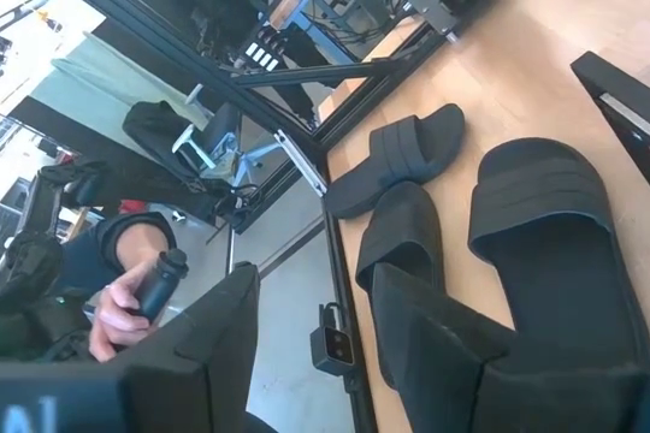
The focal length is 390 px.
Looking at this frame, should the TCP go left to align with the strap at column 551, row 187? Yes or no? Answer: no
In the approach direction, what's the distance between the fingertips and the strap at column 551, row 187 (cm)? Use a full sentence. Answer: The forward distance from the fingertips along the tool axis to the strap at column 551, row 187 is 22.2 cm.
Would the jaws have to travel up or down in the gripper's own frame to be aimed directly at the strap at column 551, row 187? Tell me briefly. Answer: Move the gripper down.
